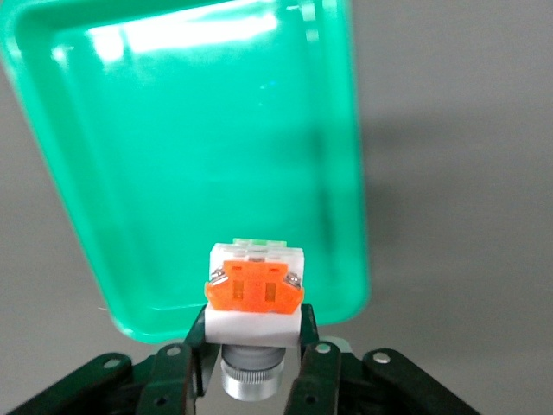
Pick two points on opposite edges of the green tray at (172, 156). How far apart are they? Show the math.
Actual size ≈ 26.9 cm
Edge pixels: (50, 173), (361, 151)
Size in pixels = √((361 - 50)² + (173 - 151)²) = 312 px
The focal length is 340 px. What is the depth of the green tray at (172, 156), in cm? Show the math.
Depth = focal length · actual size / size in pixels = 340 · 26.9 / 312 = 29.3 cm
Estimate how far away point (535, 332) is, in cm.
38.8
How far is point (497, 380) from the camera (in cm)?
41.8
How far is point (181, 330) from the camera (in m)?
0.359
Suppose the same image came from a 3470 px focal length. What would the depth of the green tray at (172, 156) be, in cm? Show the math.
Depth = focal length · actual size / size in pixels = 3470 · 26.9 / 312 = 299.2 cm
